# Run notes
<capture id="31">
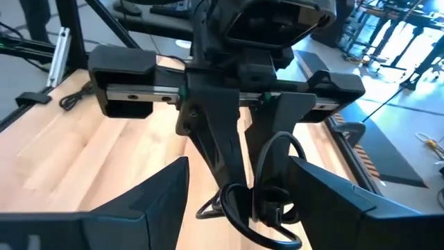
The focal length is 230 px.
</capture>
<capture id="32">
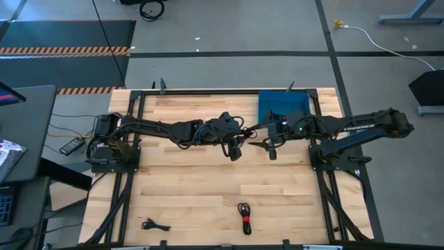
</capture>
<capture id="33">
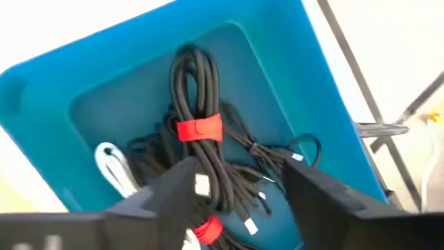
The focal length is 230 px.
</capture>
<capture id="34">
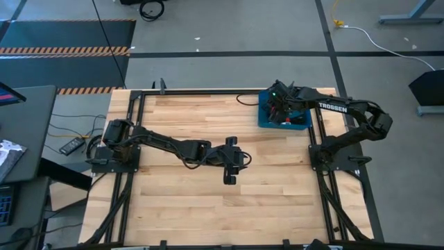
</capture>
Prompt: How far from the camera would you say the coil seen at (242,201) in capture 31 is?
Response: 4.8 inches

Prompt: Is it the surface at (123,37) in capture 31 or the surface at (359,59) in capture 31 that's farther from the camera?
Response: the surface at (359,59) in capture 31

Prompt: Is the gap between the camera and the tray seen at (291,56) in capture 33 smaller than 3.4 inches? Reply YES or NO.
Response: NO

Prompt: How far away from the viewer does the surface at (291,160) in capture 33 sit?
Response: 4.0 inches

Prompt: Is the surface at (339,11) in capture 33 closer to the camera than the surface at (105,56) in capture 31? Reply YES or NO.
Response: NO

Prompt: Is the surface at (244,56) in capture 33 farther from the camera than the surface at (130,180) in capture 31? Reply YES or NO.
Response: NO

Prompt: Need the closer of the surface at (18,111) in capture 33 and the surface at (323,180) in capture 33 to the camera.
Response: the surface at (323,180) in capture 33

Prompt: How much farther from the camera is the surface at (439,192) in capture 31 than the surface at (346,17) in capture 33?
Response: 64.0 inches

